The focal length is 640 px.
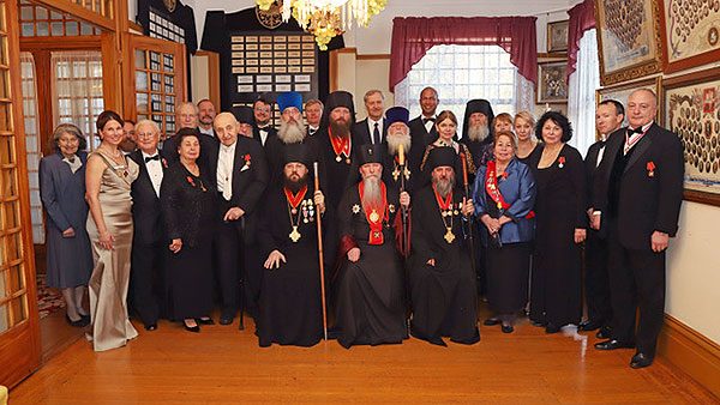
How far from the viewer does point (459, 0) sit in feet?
27.5

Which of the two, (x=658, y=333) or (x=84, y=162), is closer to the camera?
(x=658, y=333)

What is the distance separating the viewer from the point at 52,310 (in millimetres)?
5645

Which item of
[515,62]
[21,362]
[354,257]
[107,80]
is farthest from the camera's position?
[515,62]

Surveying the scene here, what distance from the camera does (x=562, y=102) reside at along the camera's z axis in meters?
8.30

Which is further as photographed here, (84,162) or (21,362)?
(84,162)

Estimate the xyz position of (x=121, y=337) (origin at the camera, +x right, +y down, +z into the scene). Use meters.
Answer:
(-1.75, 0.99, 4.68)

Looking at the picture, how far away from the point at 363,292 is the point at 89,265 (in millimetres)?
2263

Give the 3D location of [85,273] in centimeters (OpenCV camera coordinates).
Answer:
(-221, 58, 515)

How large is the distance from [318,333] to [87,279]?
2.00 m

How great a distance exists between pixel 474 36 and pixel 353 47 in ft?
5.18

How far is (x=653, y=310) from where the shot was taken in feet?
13.5

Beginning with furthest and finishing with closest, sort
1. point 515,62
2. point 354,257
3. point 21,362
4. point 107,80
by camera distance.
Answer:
point 515,62 > point 107,80 > point 354,257 > point 21,362

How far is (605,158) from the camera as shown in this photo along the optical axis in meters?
4.45

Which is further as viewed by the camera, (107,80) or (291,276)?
(107,80)

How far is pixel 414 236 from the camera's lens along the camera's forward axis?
4941 mm

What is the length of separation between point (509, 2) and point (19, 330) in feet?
22.6

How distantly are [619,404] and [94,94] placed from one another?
651cm

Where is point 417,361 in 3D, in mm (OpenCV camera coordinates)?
(382, 1065, 4281)

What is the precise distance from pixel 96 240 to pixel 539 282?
11.0 feet

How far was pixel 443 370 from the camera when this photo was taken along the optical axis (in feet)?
13.5

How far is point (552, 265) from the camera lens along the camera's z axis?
4.92 meters

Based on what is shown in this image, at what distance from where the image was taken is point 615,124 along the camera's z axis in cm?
479
